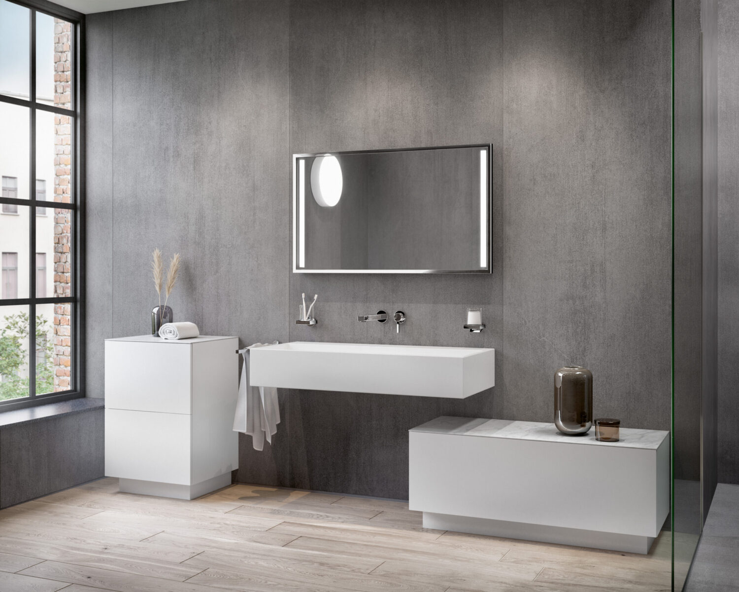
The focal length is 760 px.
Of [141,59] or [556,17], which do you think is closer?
[556,17]

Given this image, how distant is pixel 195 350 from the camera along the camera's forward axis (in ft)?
13.8

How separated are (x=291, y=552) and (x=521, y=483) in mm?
1100

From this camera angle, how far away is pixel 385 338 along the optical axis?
14.1 ft

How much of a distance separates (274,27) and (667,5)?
2.18m

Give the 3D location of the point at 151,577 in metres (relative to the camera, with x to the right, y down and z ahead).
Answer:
(-0.89, 1.15, 3.09)

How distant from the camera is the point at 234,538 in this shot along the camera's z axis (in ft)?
11.8

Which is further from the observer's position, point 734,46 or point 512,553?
point 734,46

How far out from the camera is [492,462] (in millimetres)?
3572

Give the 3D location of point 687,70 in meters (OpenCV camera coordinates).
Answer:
(1.21, -0.86, 2.89)

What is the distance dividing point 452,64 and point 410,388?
1775mm

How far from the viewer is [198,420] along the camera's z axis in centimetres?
423

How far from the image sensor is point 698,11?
10.3 feet

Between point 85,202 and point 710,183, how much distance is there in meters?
3.78

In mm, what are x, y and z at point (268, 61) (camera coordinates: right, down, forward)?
(-605, -1400, 4520)

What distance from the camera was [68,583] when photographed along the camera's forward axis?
9.91ft

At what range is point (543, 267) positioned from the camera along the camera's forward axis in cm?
397

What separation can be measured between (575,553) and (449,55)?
261cm

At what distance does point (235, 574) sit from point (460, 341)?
171cm

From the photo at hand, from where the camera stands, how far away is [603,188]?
385cm

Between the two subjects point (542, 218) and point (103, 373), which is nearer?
point (542, 218)
